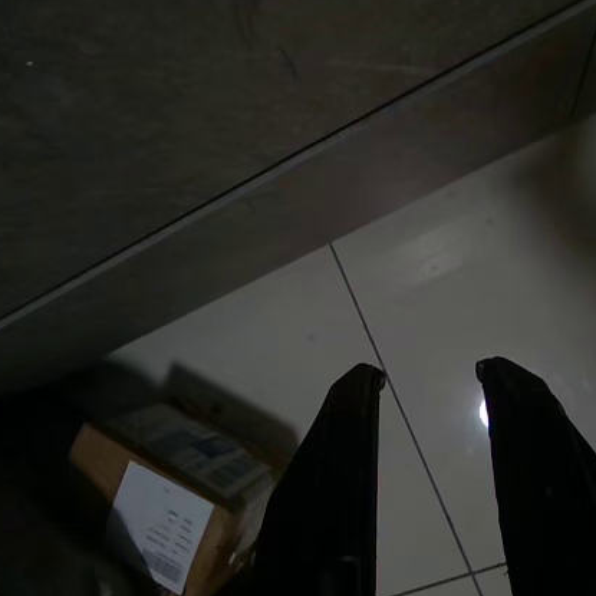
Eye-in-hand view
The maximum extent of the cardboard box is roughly 0.22 metres.
